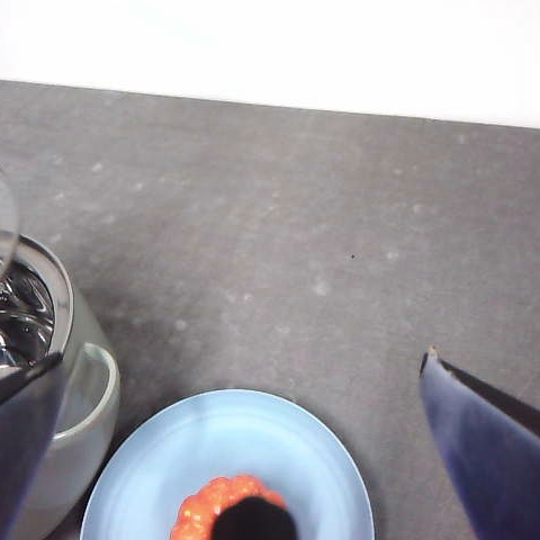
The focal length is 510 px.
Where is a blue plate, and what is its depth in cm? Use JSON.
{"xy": [225, 432], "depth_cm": 41.2}
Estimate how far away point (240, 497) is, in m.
0.32
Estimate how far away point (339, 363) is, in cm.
45.2
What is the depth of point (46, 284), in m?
0.38
